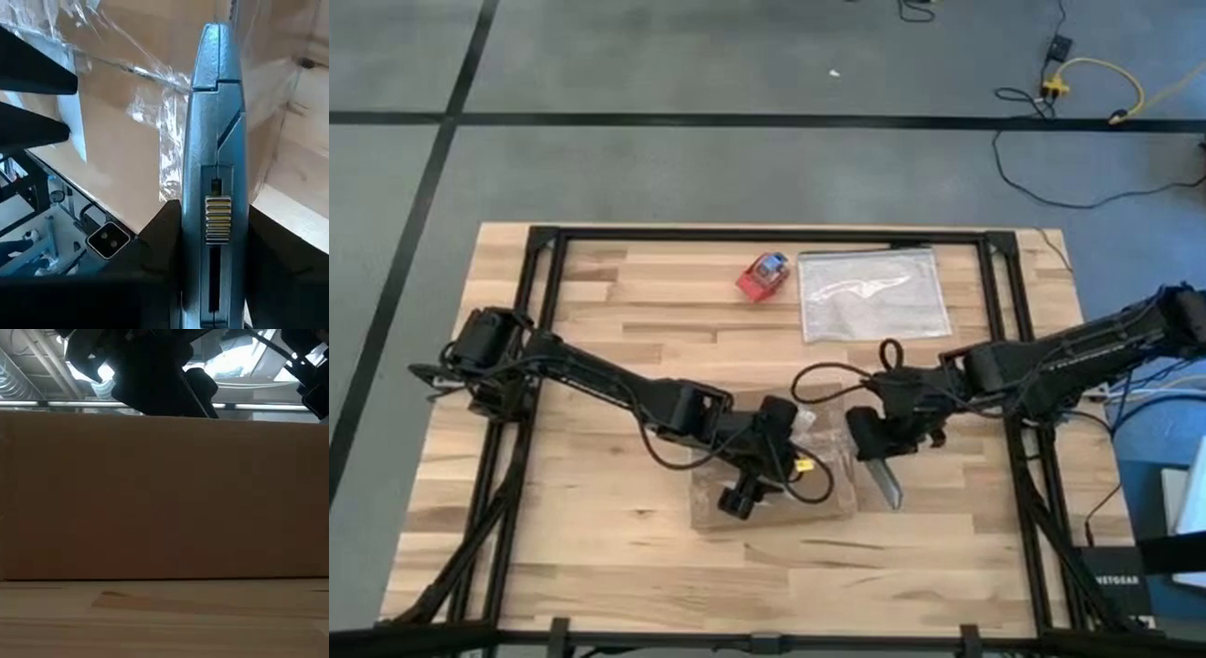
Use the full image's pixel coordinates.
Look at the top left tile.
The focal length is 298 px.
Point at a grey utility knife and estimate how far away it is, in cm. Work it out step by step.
Pixel: (209, 164)
Edges: (183, 176), (246, 176)
Span in pixels = 246 - 183 = 63 px
True span: about 1.7 cm
Distance = focal length * true span / span in pixels = 298 * 1.7 / 63 = 8.0 cm
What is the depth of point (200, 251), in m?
0.08
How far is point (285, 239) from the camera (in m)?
0.07
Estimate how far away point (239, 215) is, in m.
0.08
